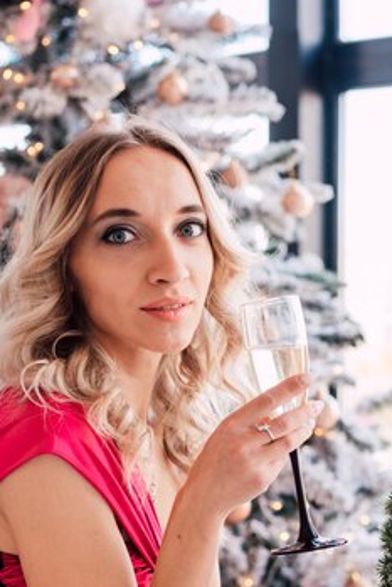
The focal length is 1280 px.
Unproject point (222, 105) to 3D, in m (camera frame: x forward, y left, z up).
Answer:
(3.38, -0.07, 0.49)

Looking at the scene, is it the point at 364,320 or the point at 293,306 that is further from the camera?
the point at 364,320

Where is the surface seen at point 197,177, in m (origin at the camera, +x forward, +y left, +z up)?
(2.10, 0.00, 0.19)

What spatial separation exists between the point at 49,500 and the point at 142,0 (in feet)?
6.12

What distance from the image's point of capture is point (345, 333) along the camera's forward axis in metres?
3.45

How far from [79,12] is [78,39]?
0.07 metres

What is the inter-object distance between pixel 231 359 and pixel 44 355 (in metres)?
0.47

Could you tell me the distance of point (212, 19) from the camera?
3.44 m

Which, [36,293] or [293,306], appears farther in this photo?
[36,293]

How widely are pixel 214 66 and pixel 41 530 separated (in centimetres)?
199

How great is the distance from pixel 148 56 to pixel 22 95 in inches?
16.6

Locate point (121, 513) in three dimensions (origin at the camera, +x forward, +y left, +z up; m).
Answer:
(1.76, 0.10, -0.30)

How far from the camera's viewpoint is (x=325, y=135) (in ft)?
13.8

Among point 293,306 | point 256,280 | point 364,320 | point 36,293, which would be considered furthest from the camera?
point 364,320

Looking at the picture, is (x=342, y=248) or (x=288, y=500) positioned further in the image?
(x=342, y=248)

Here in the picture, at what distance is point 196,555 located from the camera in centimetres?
159

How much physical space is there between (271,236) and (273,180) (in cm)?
16

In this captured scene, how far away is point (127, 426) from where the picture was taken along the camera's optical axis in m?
1.88

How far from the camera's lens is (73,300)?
2021 millimetres

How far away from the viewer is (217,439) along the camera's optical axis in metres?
1.53

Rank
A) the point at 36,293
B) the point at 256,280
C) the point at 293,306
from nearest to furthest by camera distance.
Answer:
the point at 293,306 < the point at 36,293 < the point at 256,280

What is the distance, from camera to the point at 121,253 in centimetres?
193

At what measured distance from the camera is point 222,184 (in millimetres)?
3346
